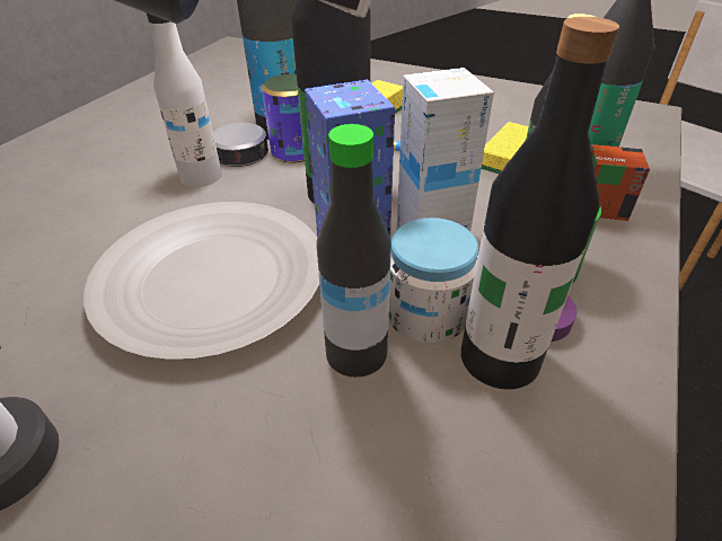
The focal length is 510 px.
Prompt: Quick one: the spot at pixel 429,268 nearer the lens than the box at 618,179? Return a boolean.
Response: true

Prompt: Quick one: depth of the spot at pixel 88,291 in inches? Tell me briefly.
Response: I'd say 21.0 inches.

Prompt: Between the bottle at 183,108 and the spot at pixel 648,111, which is further from where the shot was taken? Tell me briefly.
Response: The spot at pixel 648,111 is deeper.

Prompt: what depth is the spot at pixel 237,85 at
Report lengths in inches. Tell me briefly.
Response: Depth: 39.4 inches.

Prompt: Give the depth of the spot at pixel 121,455 relative to the camera. Report lengths in inches. Tell me briefly.
Response: It's about 16.4 inches away.

Prompt: The spot at pixel 570,121: less than 6 inches from camera? Return a boolean.
Response: false

Prompt: Estimate the distance from the camera to the spot at pixel 28,318. Report lengths in inches. Tell me briefly.
Response: The spot at pixel 28,318 sits about 21.0 inches away.

